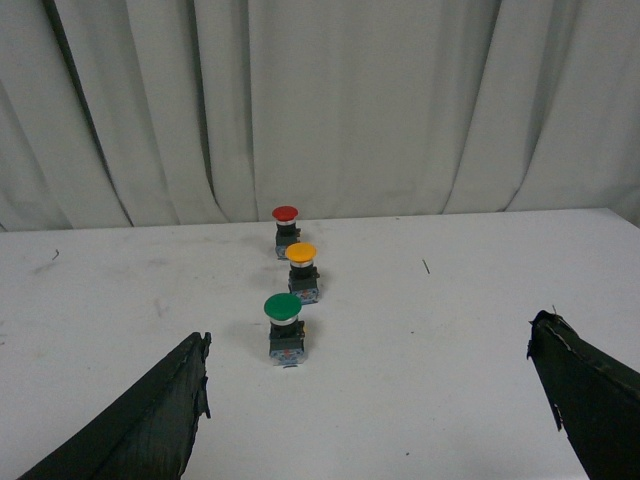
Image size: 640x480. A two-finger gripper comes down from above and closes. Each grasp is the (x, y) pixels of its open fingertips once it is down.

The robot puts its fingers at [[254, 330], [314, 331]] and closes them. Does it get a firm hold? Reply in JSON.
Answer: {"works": true}

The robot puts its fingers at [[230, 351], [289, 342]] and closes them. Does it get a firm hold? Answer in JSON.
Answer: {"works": false, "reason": "finger_hits_object"}

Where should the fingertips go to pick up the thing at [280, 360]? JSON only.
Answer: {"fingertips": [[257, 327], [312, 325]]}

